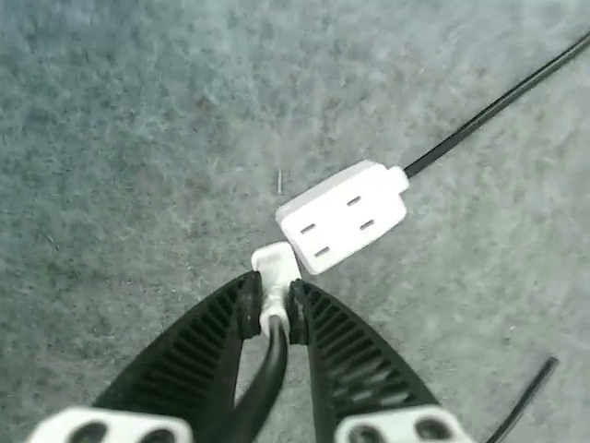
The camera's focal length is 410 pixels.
> What's the z-distance of point (72, 354) from the camera (millimeters)? Roughly is fine.
About 184 millimeters.
> How far from the small white plug at pixel (275, 266) is the white outlet socket at pixel (343, 217) (millimeters)? Roughly is fine.
approx 38 millimeters
> Farther one, the white outlet socket at pixel (343, 217) or point (333, 385)?
My answer is the white outlet socket at pixel (343, 217).
> Tell me the distance from the camera to the small white plug at pixel (275, 266). Measure in millimeters. Roughly is fine.
It's about 150 millimeters away.
> How far off is point (143, 86) from point (333, 385) (millimeters)? Roughly is fine.
Estimated: 133 millimeters.
> So how far away from us is point (123, 278) in this picture (millimeters)? Roughly is fine.
It's roughly 180 millimeters from the lens.
